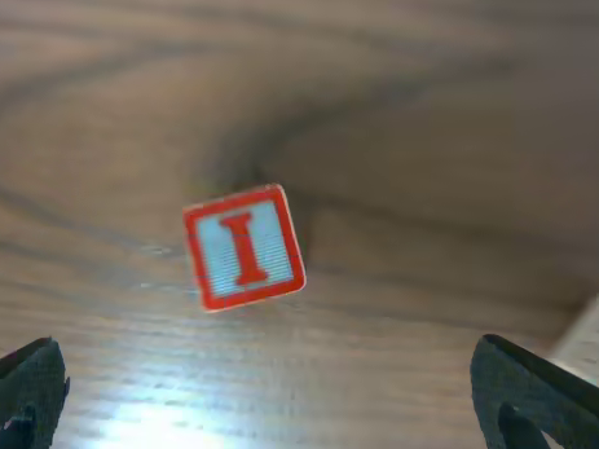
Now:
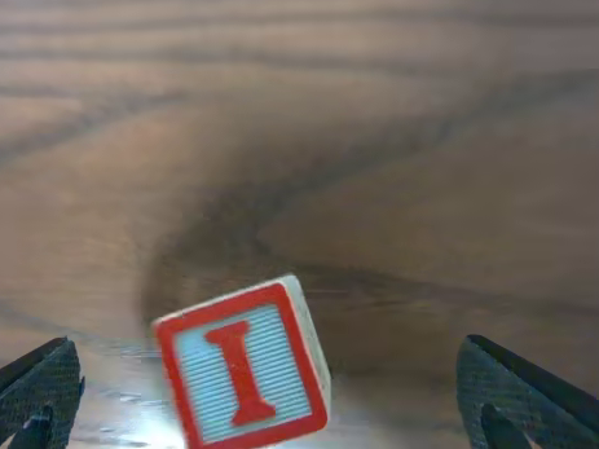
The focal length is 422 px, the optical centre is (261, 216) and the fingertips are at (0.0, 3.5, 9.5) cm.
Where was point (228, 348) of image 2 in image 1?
[236, 231]
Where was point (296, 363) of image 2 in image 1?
[285, 244]
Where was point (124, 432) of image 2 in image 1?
[148, 312]
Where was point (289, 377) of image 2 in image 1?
[279, 253]
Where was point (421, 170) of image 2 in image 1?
[389, 119]
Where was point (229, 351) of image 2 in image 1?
[237, 233]
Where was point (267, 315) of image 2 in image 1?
[266, 209]
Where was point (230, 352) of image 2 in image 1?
[238, 234]
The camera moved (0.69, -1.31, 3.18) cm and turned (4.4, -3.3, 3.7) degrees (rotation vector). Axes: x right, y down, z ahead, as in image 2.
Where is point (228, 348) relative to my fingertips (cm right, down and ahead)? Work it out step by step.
Match in image 1: (236, 231)
Lens distortion: small
Without the rotation = (236, 231) rotated by (-4.4, 3.3, -3.7) degrees = (262, 264)
Disparity in y = 264 - 348 = -84 px
Pixels from centre = 264 - 216 = 48 px
Depth = (focal length * move down - pixels from centre * move ahead) / disparity = (422 * (-1.31) - 48 * 3.18) / (-84) = (-552.82 - 152.64) / (-84) = -705.46 / (-84) = 8.4 cm
Right of the camera = (x - centre x) * depth / focal length = (228 - 261) * 8.4 / 422 = -0.7 cm
Down from the camera = (y - centre y) * depth / focal length = (348 - 216) * 8.4 / 422 = 2.6 cm
From the fingertips = (right, down, depth) - fingertips = (-0.7, 2.6, 8.4) - (0.0, 3.5, 9.5) = (-0.7, -0.9, -1.1) cm
If I closed now, would that point be between the fingertips? maybe
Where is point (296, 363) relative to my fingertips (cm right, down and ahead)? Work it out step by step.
Match in image 1: (285, 244)
Lens distortion: small
Without the rotation = (285, 244) rotated by (-4.4, 3.3, -3.7) degrees = (313, 275)
Disparity in y = 275 - 363 = -88 px
Pixels from centre = 275 - 216 = 59 px
Depth = (focal length * move down - pixels from centre * move ahead) / disparity = (422 * (-1.31) - 59 * 3.18) / (-88) = (-552.82 - 187.62) / (-88) = -740.44 / (-88) = 8.4 cm
Right of the camera = (x - centre x) * depth / focal length = (296 - 261) * 8.4 / 422 = 0.7 cm
Down from the camera = (y - centre y) * depth / focal length = (363 - 216) * 8.4 / 422 = 2.9 cm
From the fingertips = (right, down, depth) - fingertips = (0.7, 2.9, 8.4) - (0.0, 3.5, 9.5) = (0.7, -0.6, -1.1) cm
If I closed now, would that point be between the fingertips? yes
